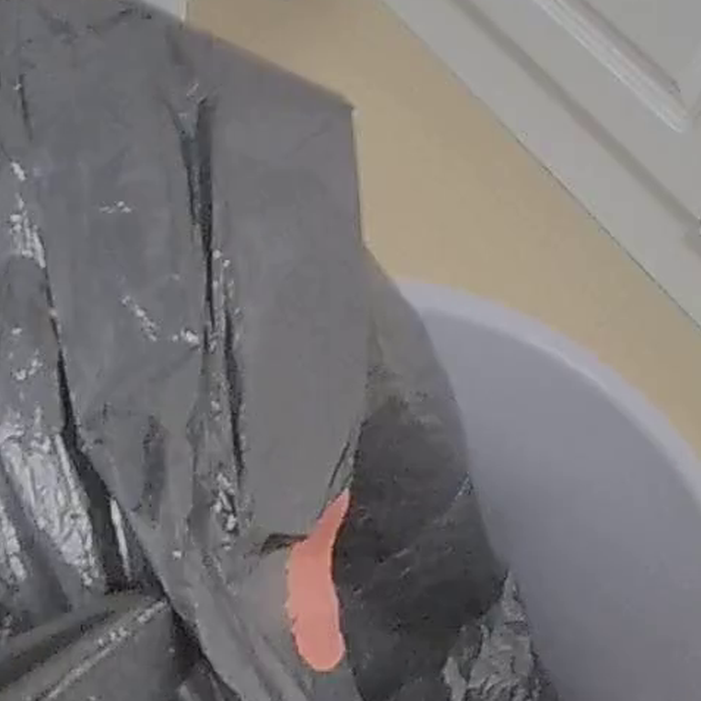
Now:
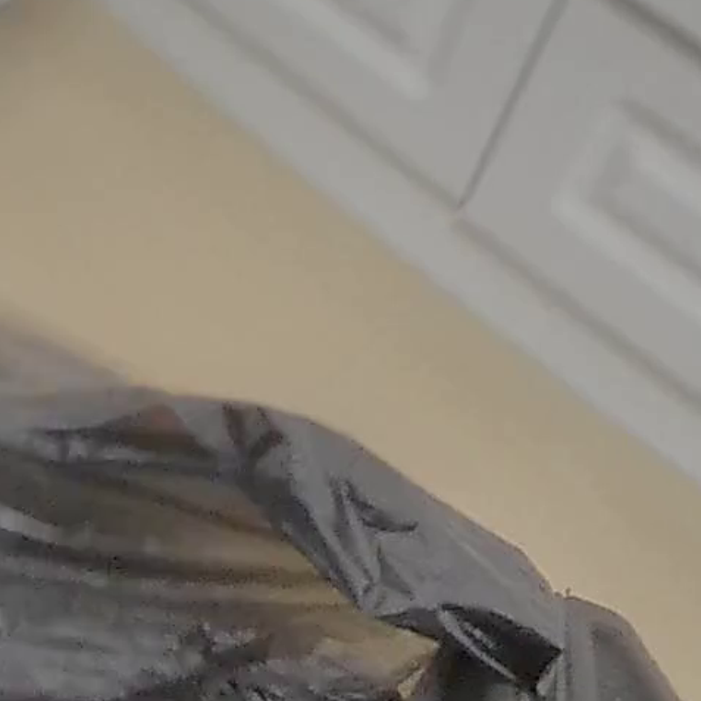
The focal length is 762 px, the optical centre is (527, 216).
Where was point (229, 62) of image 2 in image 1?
[500, 71]
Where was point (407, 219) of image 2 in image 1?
[642, 227]
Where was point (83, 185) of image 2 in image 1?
[373, 161]
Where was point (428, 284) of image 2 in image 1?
[648, 283]
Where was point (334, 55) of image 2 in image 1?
[607, 85]
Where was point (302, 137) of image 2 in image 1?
[557, 144]
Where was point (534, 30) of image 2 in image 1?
out of view
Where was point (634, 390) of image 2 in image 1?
out of view
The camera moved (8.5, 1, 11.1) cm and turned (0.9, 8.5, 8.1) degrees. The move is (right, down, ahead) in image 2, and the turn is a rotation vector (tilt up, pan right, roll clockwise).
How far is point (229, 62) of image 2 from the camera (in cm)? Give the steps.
In image 1: (500, 71)
Lens distortion: too large to triangulate
Estimated depth ≈ 54.5 cm
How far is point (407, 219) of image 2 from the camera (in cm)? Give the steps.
In image 1: (642, 227)
Lens distortion: small
With the camera's turn undone = (642, 227) rotated by (-0.9, -8.5, -8.1) degrees = (530, 231)
Shift in x = 530 - 407 = 123 px
Pixels from centre = 530 - 527 = 3 px
Depth = (focal length × move right - pixels from centre × move ahead) / shift = (762 × 8.5 - 3 × 11.1) / 123 = (6477 - 33.3) / 123 = 6443.7 / 123 = 52.4 cm
